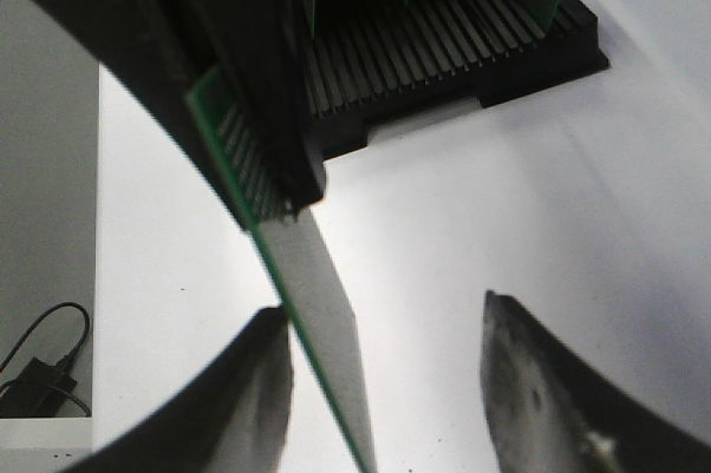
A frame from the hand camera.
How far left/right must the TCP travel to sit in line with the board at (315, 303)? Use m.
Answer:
Left by 0.014 m.
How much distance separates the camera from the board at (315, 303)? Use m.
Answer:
Approx. 0.110 m.
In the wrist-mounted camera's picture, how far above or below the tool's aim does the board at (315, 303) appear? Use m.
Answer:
Up by 0.011 m.
